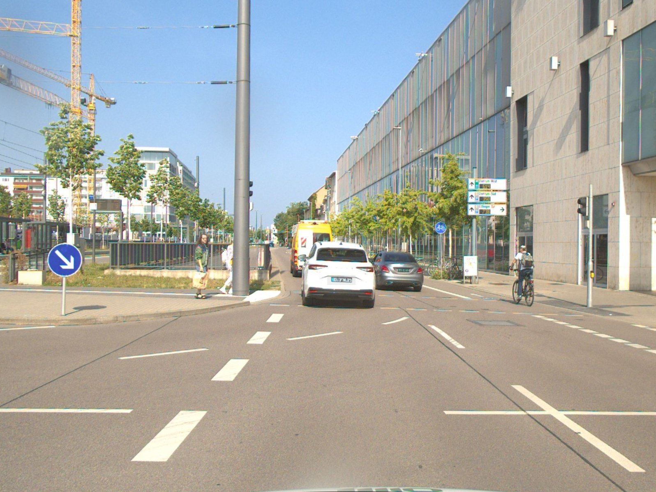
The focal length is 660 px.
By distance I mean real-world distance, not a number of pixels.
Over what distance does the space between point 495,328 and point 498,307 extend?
5679 mm

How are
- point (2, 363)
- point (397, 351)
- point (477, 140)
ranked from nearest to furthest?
point (2, 363) → point (397, 351) → point (477, 140)

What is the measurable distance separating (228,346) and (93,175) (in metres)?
16.4

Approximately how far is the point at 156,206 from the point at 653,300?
105 feet

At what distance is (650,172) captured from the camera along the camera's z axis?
23.6 meters

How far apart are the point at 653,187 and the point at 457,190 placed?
40.0 feet

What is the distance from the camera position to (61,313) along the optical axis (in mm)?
12893

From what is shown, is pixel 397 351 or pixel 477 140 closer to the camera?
pixel 397 351

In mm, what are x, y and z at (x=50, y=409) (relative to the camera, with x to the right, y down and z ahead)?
(-2642, 1485, 6430)

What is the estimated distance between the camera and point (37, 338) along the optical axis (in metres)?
10.9

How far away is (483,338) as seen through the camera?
11.8 m

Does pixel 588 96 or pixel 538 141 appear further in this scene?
pixel 538 141

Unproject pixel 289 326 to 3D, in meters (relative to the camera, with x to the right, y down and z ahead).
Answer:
(-0.76, 1.51, 13.01)

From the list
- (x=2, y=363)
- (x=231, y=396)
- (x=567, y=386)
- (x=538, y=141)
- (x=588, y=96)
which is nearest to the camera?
(x=231, y=396)

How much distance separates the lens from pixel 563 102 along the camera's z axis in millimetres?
29658

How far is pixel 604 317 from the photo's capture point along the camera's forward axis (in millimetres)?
16941

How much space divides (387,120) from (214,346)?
67.9m

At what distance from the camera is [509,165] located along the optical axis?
119 feet

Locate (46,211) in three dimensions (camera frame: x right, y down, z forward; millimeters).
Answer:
(-30021, -3547, 72091)

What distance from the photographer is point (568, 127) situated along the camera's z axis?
95.5ft

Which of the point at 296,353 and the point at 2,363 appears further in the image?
the point at 296,353

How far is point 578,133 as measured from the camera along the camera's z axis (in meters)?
28.1

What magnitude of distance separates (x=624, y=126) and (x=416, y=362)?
63.1ft
